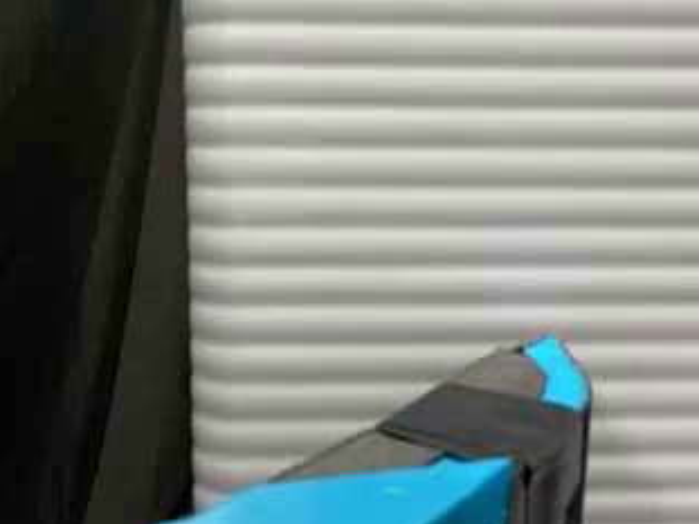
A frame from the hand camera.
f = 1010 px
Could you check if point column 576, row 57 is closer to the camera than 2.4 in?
no
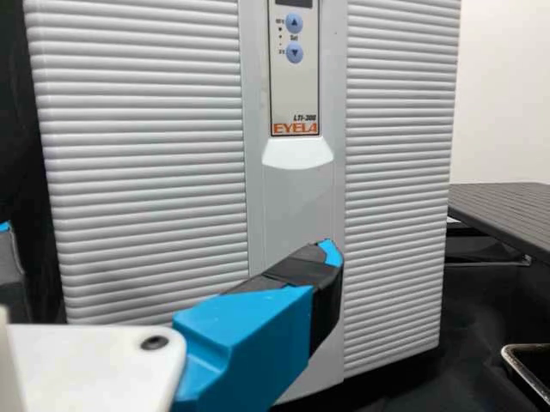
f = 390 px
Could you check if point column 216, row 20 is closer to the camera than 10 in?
yes
